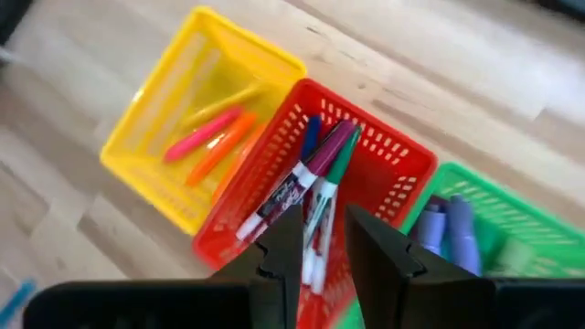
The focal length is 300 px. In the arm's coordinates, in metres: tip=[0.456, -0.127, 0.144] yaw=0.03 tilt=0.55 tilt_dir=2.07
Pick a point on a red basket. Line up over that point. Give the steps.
Red basket: at (401, 183)
Where the gripper would land: (356, 206)
Offset right in the picture: about 0.036 m
Offset up in the picture: about 0.019 m
Picture right, in the arm's axes = (cos(yaw), sin(yaw)) = (cos(0.03), sin(0.03)) = (1.000, 0.030)
Picture up, in the arm's axes = (-sin(yaw), cos(yaw)) = (-0.030, 1.000)
Move = offset right * picture right + offset up * picture up = 0.036 * (1.000, 0.030) + 0.019 * (-0.030, 1.000) = (0.035, 0.020) m
Goal = tip + move = (0.456, -0.127) + (0.035, 0.020) = (0.491, -0.107) m
Length of the move = sqrt(0.035^2 + 0.020^2) = 0.040 m
Lined up before the move (within 0.02 m)? 0.040 >= 0.02, so no
